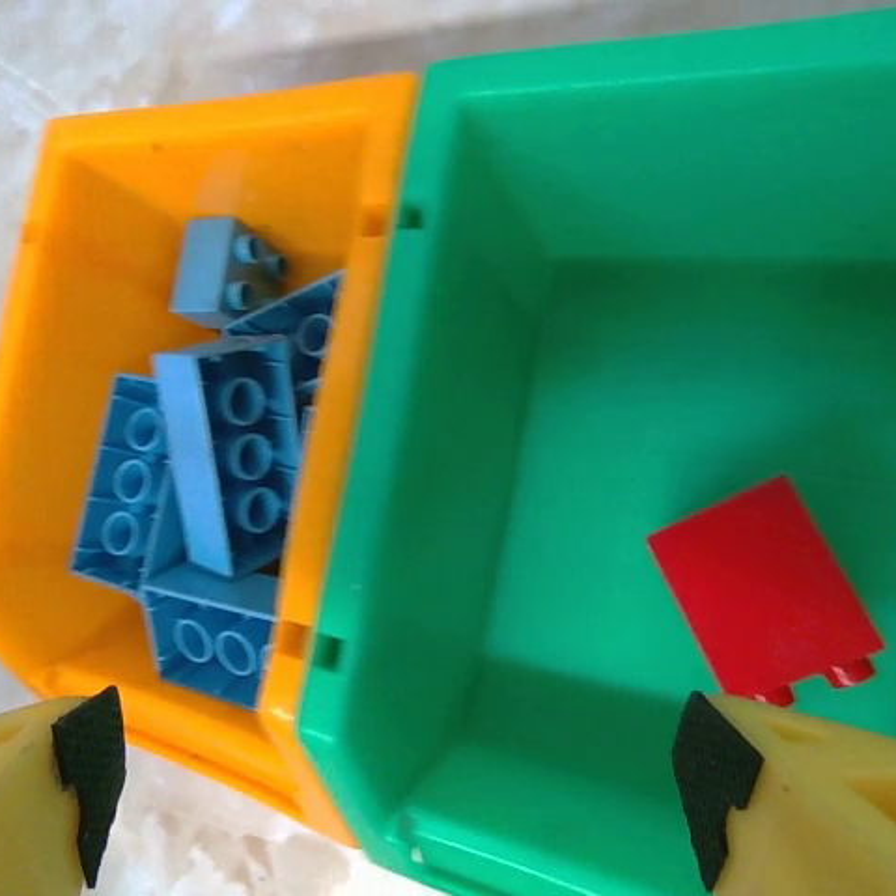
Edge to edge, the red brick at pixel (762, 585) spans 3.1 cm.
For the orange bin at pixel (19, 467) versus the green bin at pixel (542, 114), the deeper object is the orange bin.
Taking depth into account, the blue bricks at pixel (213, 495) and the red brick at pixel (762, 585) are 13.4 cm apart.
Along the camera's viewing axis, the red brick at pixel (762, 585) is 15.0 cm out.
